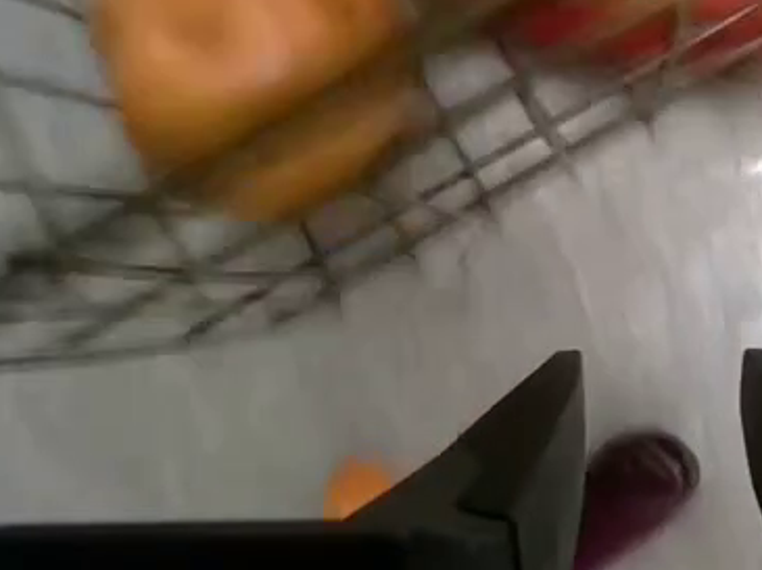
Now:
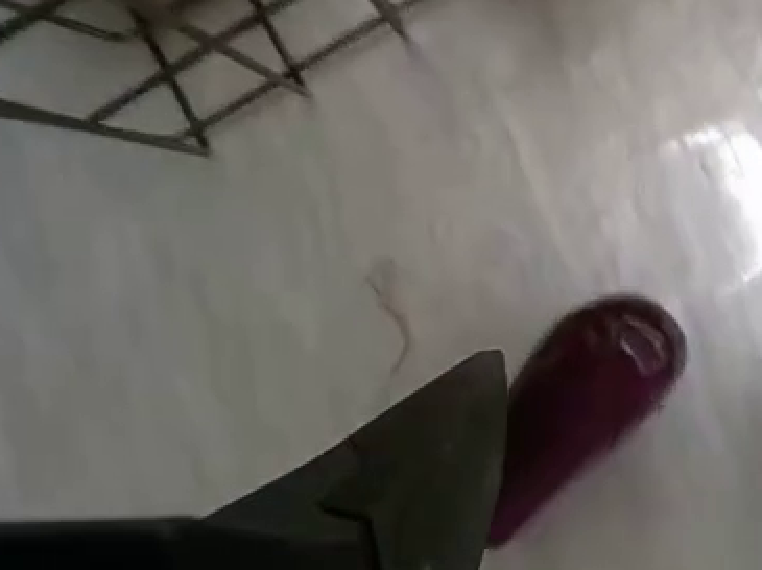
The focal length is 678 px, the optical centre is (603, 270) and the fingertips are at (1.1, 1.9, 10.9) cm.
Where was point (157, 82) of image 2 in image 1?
[309, 266]
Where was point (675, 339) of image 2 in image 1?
[690, 466]
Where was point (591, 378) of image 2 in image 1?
[627, 496]
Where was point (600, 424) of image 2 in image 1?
[631, 529]
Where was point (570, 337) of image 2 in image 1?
[608, 468]
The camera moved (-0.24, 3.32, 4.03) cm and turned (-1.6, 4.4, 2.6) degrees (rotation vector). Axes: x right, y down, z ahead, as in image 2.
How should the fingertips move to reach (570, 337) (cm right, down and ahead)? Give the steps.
Match in image 1: (608, 468)
Lens distortion: small
Without the rotation = (608, 468) rotated by (1.6, -4.4, -2.6) degrees = (565, 449)
Disparity in y = 449 − 337 = 112 px
Pixels from centre = 449 − 270 = 179 px
Depth = (focal length × move down − pixels from centre × move ahead) / disparity = (678 × 3.32 − 179 × 4.03) / 112 = (2250.96 − 721.37) / 112 = 1529.59 / 112 = 13.7 cm
Right of the camera = (x − centre x) × depth / focal length = (570 − 603) × 13.7 / 678 = -0.7 cm
Down from the camera = (y − centre y) × depth / focal length = (337 − 270) × 13.7 / 678 = 1.4 cm
Offset = (right, down, depth) − fingertips = (-0.7, 1.4, 13.7) − (1.1, 1.9, 10.9) = (-1.8, -0.5, 2.8) cm
Between the fingers? no
